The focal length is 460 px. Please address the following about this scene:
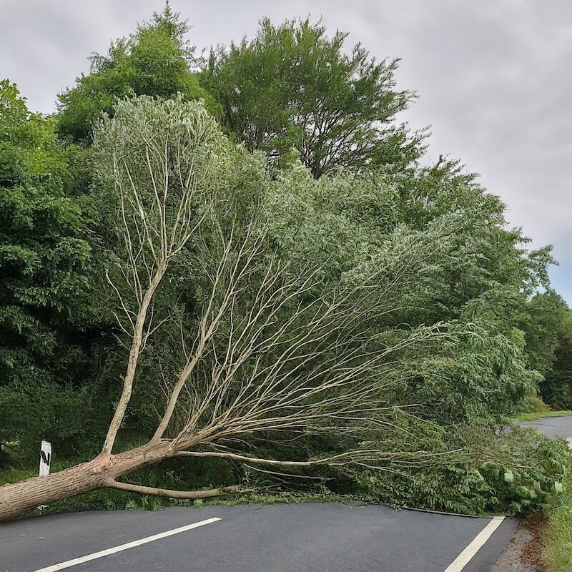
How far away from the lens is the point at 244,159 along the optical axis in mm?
8070

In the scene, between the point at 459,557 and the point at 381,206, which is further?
the point at 381,206

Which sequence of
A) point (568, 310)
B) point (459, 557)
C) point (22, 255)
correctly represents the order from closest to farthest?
1. point (459, 557)
2. point (22, 255)
3. point (568, 310)

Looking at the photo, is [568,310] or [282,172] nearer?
[282,172]

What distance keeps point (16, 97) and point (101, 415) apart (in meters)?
6.11

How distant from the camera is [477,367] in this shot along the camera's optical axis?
21.9ft

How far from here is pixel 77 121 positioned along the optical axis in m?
12.7

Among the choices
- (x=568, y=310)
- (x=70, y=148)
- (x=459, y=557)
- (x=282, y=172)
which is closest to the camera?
(x=459, y=557)

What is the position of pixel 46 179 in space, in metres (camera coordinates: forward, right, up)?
(8.32, -4.31, 1.92)

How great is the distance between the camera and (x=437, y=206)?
1176cm

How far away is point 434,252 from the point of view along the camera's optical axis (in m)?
7.39

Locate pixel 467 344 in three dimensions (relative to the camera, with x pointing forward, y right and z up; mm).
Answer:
(6930, 2725, -873)

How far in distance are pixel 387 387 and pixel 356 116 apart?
46.2 feet

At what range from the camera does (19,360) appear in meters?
8.07

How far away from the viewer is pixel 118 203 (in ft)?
28.2

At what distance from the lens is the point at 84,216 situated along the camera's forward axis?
945 centimetres

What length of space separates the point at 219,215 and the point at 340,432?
13.6 ft

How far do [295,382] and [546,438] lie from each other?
353 centimetres

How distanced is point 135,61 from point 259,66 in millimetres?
6037

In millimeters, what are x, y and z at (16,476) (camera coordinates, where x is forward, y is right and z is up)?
(6738, -3930, -2775)

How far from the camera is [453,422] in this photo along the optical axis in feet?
23.3

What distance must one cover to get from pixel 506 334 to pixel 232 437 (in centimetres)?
723
